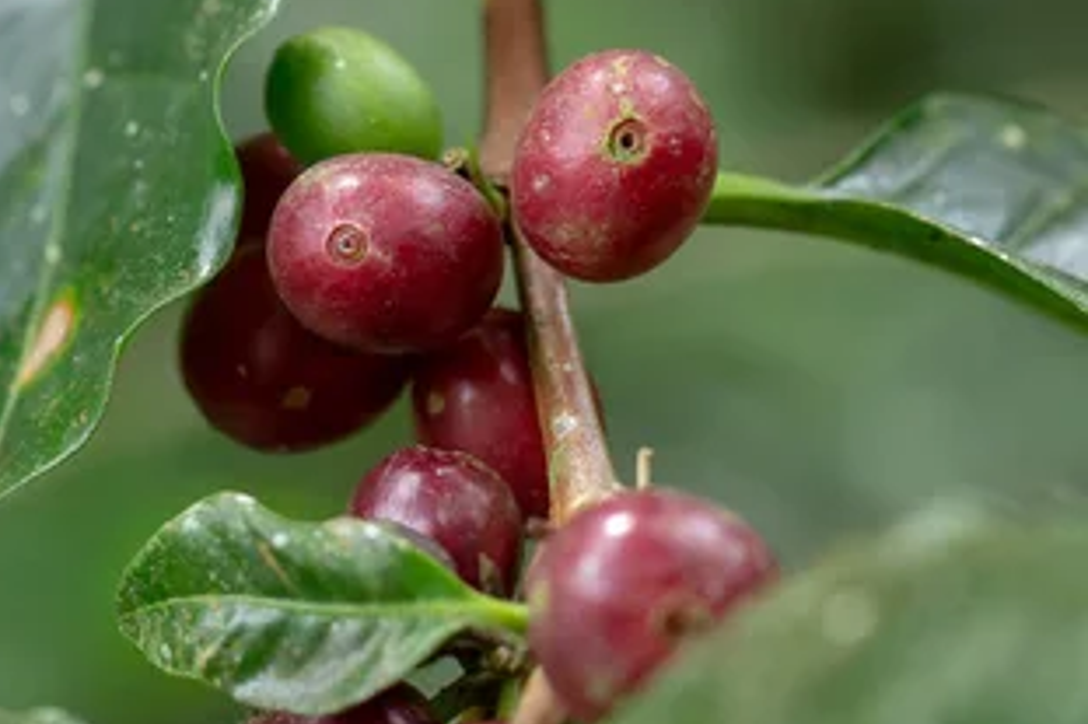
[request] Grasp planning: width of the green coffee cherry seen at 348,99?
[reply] 0.9 cm
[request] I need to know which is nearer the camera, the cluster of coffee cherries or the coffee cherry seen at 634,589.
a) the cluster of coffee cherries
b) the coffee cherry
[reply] b)
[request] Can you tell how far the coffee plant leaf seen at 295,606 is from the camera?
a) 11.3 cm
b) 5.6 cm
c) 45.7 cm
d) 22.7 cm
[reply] d)
